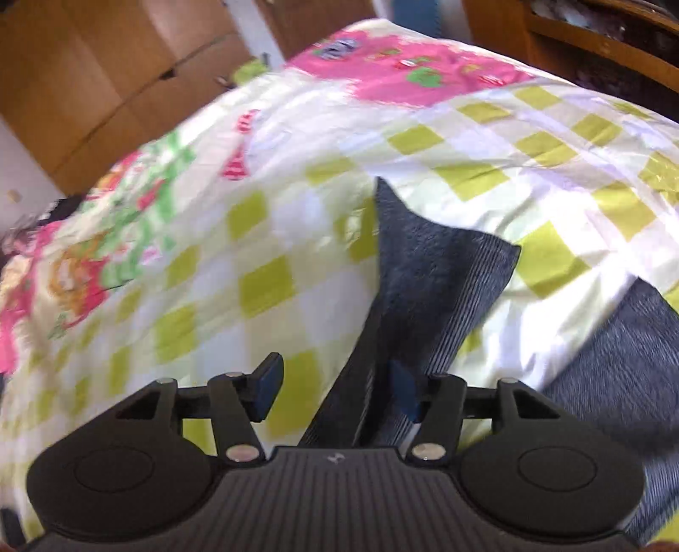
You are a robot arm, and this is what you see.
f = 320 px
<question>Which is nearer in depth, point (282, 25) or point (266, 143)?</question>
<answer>Point (266, 143) is closest.</answer>
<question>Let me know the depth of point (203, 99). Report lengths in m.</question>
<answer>About 1.629 m from the camera.</answer>
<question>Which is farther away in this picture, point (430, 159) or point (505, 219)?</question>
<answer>It would be point (430, 159).</answer>
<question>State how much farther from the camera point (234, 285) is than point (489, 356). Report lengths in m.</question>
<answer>Roughly 0.120 m.</answer>
